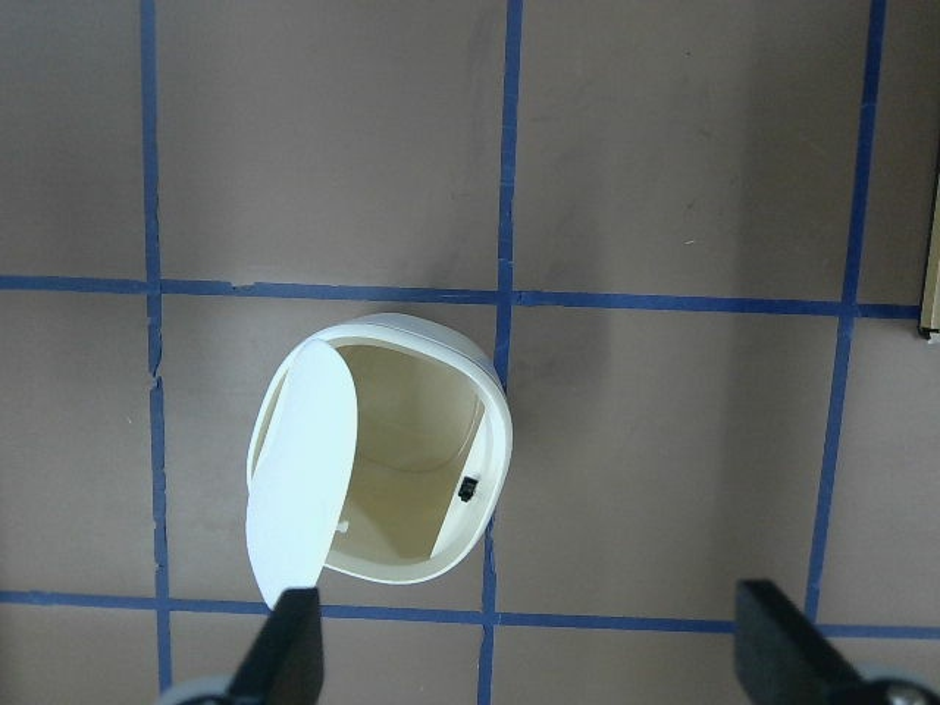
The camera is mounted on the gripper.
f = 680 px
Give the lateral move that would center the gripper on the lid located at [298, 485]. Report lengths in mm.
From here, 88 millimetres to the left.
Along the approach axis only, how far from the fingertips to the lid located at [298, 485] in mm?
135 millimetres forward.
